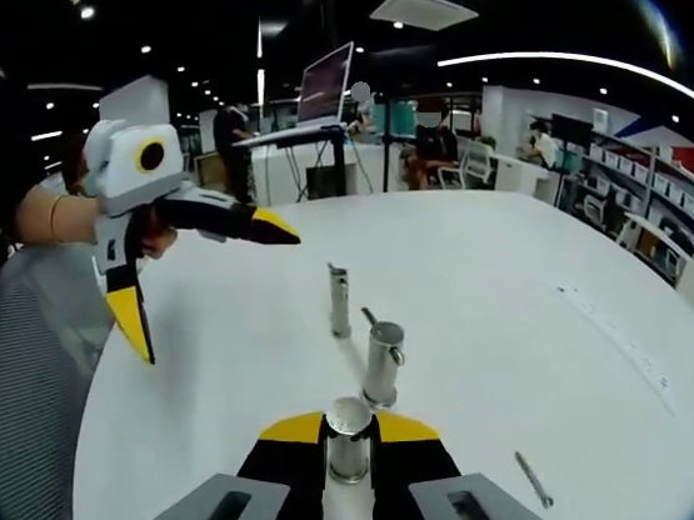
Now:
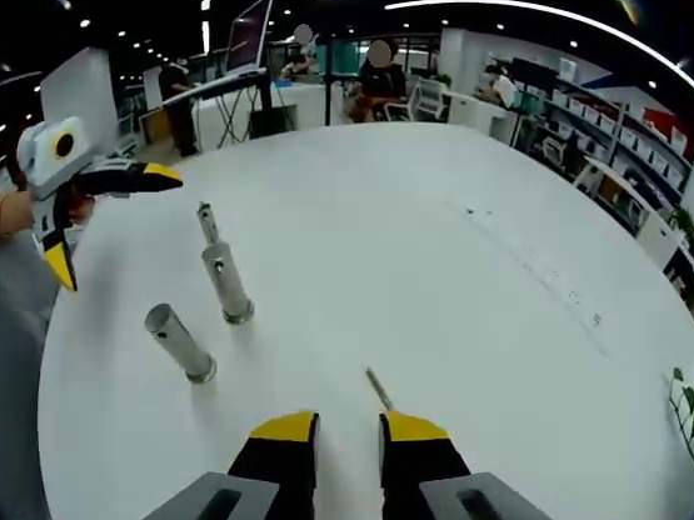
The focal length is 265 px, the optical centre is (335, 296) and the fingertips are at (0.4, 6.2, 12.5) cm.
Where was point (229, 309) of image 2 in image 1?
[371, 392]
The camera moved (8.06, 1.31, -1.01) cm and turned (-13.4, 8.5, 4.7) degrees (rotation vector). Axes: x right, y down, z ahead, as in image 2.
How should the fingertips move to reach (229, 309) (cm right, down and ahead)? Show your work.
In image 1: (371, 392)
Lens distortion: too large to triangulate
Depth by eye ≈ 18.8 cm
Right of the camera ≈ -8.0 cm
Down from the camera ≈ 1.0 cm
Offset = (right, down, depth) - fingertips = (-8.0, 1.0, 18.8) - (0.4, 6.2, 12.5) = (-8.4, -5.2, 6.3) cm
Is that point where the fingertips would close? no
